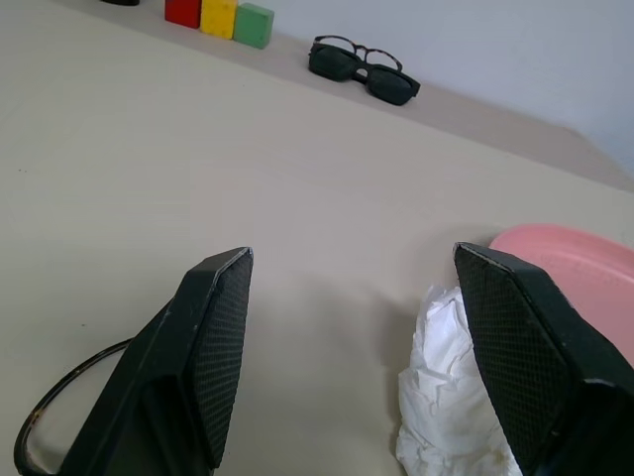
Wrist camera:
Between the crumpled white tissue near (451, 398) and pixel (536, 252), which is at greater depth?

That would be pixel (536, 252).

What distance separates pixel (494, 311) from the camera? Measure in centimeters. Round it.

Roughly 8 centimeters.

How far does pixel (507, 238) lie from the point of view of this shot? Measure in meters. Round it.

0.24 meters, roughly.

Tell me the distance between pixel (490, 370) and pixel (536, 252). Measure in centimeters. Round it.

Approximately 20 centimeters.

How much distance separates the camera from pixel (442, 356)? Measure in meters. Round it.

Estimated at 0.16 meters.

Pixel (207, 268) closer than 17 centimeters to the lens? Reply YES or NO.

YES.

